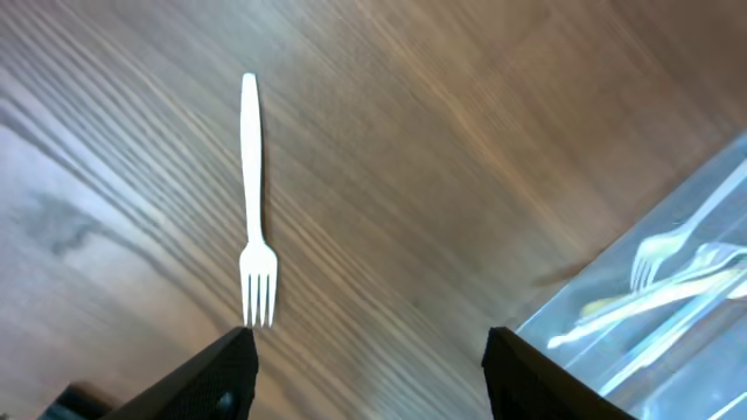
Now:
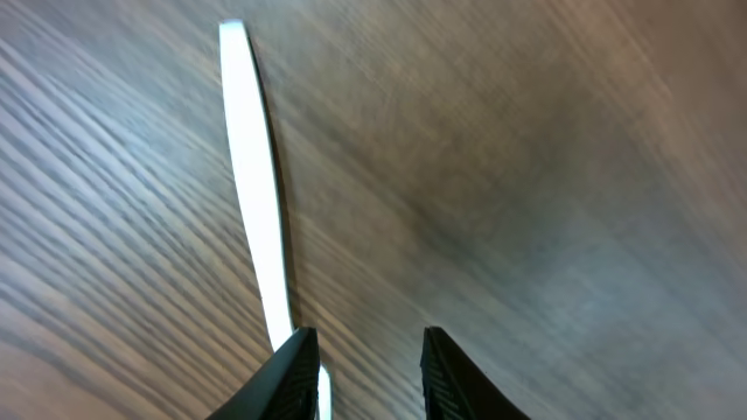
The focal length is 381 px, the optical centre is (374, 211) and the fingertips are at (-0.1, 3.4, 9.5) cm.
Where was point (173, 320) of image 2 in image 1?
[224, 227]
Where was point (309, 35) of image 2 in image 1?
[287, 77]
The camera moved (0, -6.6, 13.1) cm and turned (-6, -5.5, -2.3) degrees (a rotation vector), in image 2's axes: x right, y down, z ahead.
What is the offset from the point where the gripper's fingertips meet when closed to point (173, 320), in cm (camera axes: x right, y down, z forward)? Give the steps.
In image 1: (224, 227)
Lens distortion: small
With the camera's turn undone = (224, 227) rotated by (6, 5.5, 2.3) degrees = (265, 182)
Shift in y = 182 - 320 = -138 px
Pixels from centre = 182 - 211 = -29 px
Depth = (focal length * move down - pixels from centre * move ahead) / shift = (381 * (-6.6) - (-29) * 13.1) / (-138) = (-2514.6 - (-379.9)) / (-138) = -2134.7 / (-138) = 15.5 cm
Right of the camera = (x - centre x) * depth / focal length = (173 - 374) * 15.5 / 381 = -8.2 cm
Down from the camera = (y - centre y) * depth / focal length = (320 - 211) * 15.5 / 381 = 4.4 cm
Offset = (right, down, depth) - fingertips = (-8.2, 4.4, 15.5) - (-0.1, 3.4, 9.5) = (-8.1, 1.0, 6.0) cm
Would the fingertips close on that exact spot? no
